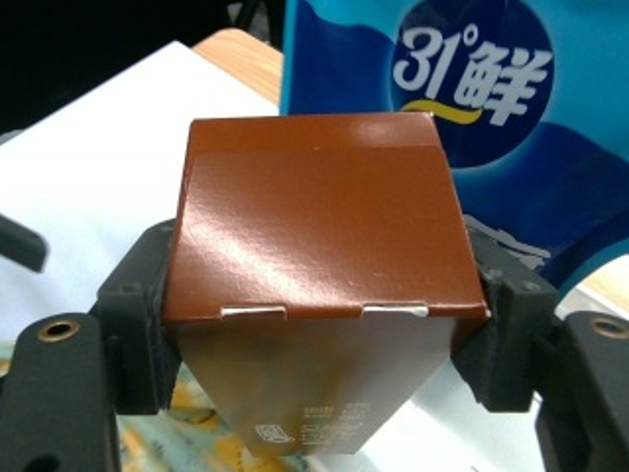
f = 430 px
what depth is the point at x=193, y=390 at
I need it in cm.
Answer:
26.7
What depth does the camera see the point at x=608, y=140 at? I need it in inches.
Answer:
5.5
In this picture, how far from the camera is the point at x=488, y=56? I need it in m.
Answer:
0.148
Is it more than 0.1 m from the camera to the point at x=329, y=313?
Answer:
No
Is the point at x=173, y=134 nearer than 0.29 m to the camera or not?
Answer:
No
